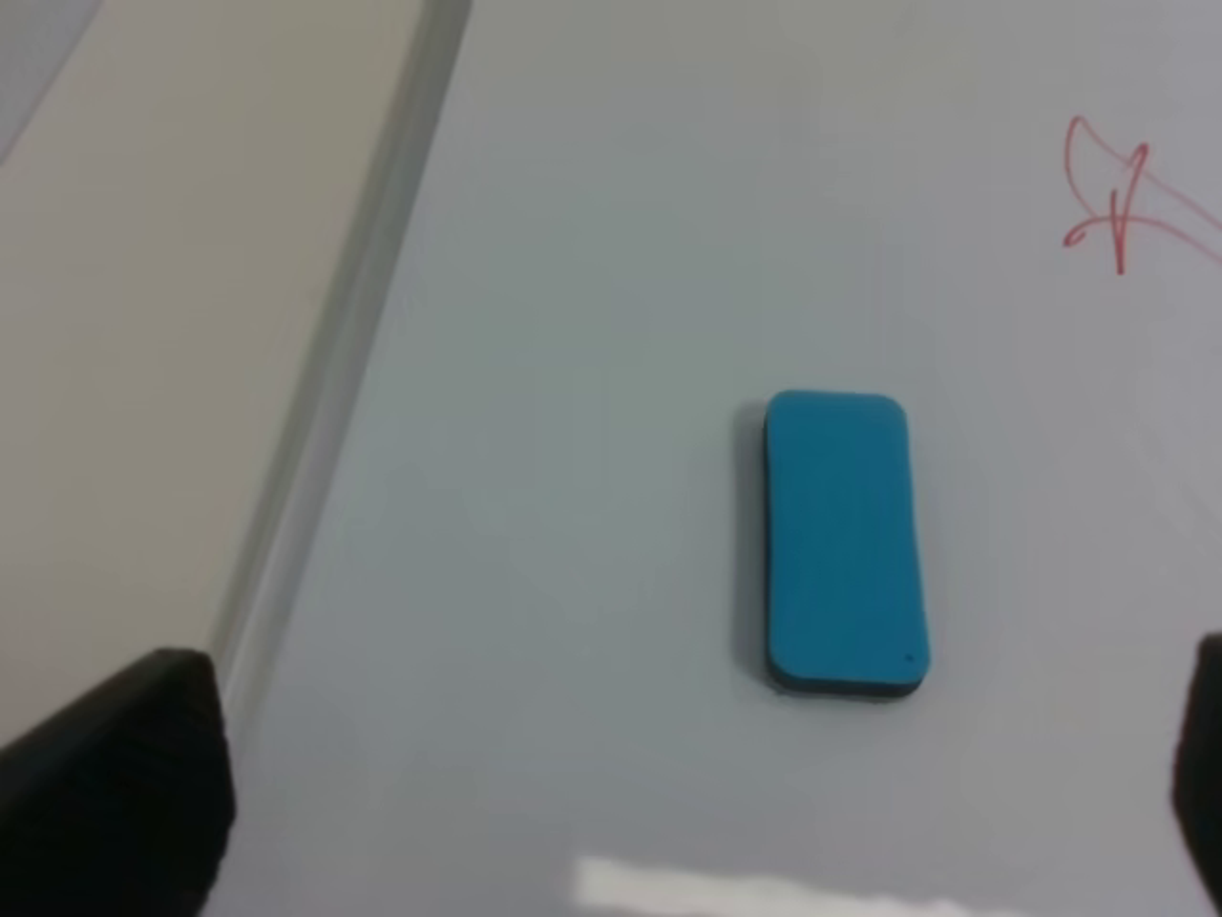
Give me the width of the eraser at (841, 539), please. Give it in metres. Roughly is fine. Around 0.05 metres
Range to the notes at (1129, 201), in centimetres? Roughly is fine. Around 48 centimetres
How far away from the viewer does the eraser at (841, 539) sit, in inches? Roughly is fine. Around 14 inches
